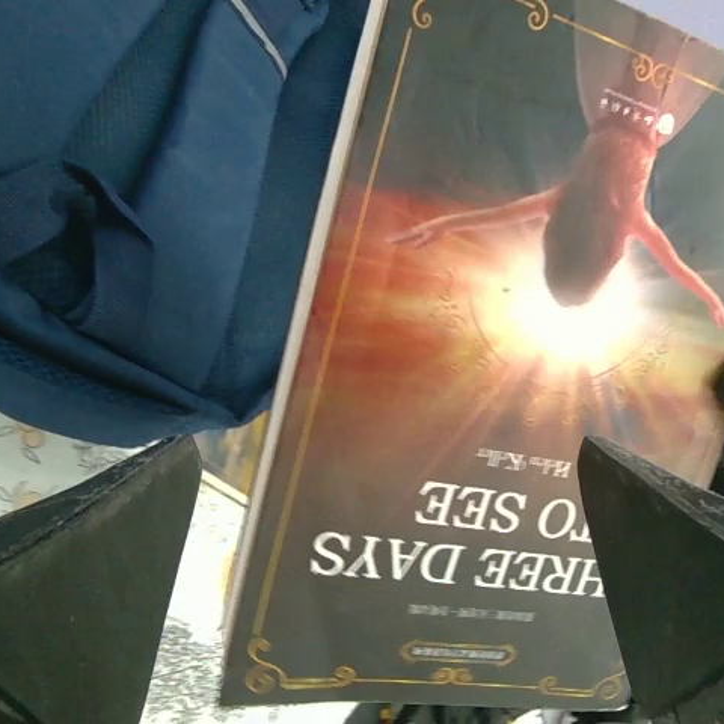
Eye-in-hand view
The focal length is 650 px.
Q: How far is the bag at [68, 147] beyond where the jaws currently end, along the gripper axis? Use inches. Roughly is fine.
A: Ignoring sideways offset, the bag at [68, 147] is ahead of the fingertips along the approach axis by 6 in.
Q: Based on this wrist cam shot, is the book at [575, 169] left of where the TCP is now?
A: no
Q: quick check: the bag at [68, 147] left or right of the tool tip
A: The side of the gripper that the bag at [68, 147] is on is the left.
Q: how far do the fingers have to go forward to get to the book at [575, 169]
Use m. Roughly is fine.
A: Only counting the approach direction, the book at [575, 169] is forward of the fingertip plane by 0.07 m.
